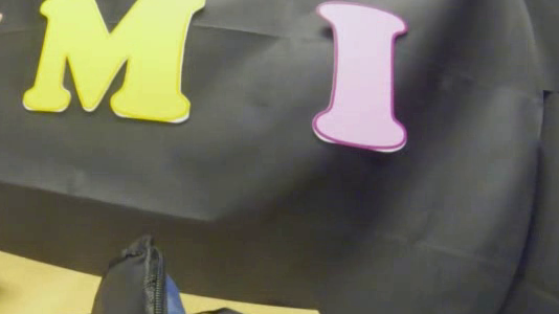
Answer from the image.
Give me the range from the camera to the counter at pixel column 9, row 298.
395 mm from the camera.
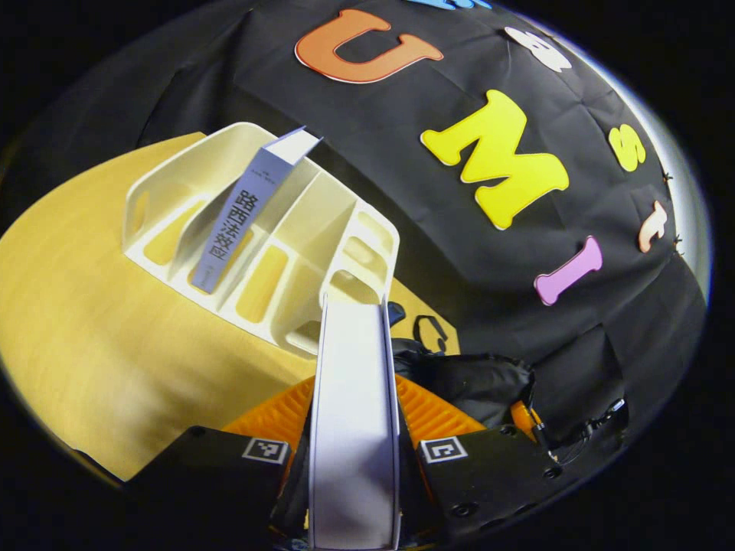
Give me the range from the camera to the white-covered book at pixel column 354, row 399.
101 mm from the camera.
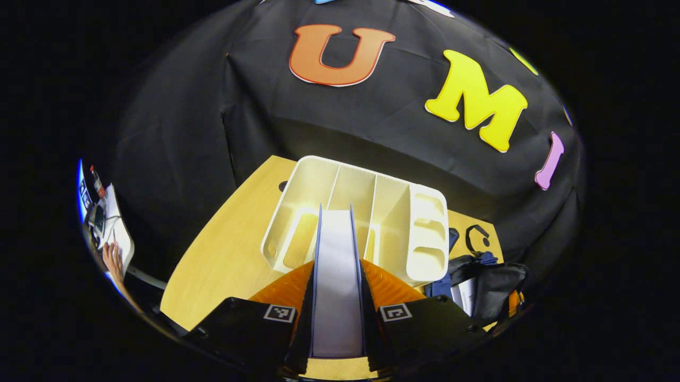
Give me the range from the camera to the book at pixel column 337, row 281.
104 mm from the camera.
